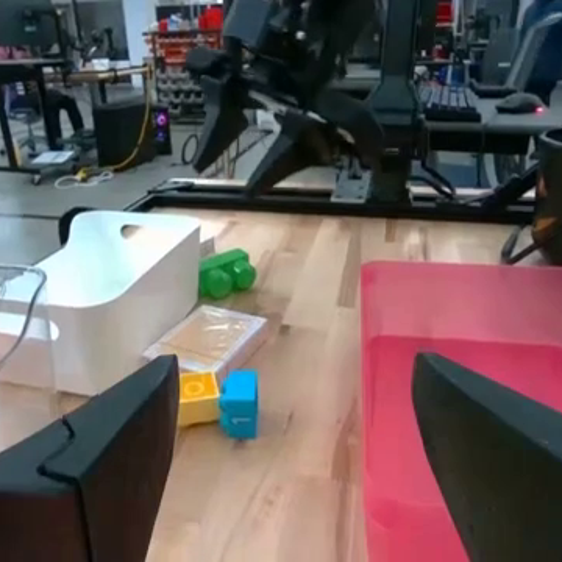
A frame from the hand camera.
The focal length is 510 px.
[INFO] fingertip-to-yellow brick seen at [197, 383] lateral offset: left 1.9 inches
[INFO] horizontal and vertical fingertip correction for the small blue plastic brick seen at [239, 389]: left 0.8 inches, then down 4.7 inches
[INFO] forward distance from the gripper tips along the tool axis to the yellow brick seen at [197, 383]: 8.3 inches
